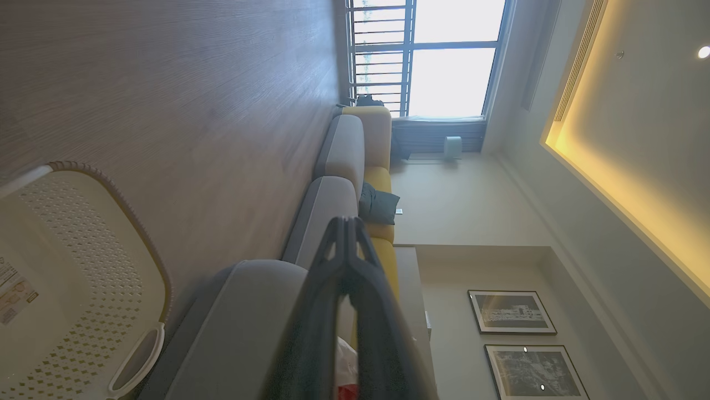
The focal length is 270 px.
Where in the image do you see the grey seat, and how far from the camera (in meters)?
(244, 322), 0.601 meters

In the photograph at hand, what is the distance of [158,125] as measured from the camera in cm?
60.3

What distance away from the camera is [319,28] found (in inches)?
85.44

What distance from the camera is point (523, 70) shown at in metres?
3.029

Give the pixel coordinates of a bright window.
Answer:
[444, 61]

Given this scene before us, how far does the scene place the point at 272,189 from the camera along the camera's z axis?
128.2cm

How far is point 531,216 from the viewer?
2.639 m

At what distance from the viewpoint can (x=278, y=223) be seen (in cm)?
135.7

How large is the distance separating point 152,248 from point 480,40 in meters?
3.757

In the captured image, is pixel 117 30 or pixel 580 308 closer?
pixel 117 30

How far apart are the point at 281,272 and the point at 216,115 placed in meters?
0.514

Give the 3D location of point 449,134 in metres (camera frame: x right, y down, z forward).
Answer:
(1.263, -0.755, 3.550)

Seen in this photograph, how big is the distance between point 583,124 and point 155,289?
327.8 centimetres

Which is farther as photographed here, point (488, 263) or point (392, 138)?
point (392, 138)

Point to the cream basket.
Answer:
(95, 250)

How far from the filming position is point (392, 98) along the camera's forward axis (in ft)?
11.723

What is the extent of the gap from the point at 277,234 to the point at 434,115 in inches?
116.46

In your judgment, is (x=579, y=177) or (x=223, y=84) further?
(x=579, y=177)

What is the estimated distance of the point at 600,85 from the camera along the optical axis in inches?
88.75

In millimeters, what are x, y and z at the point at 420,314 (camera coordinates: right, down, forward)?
(469, 843, 1862)
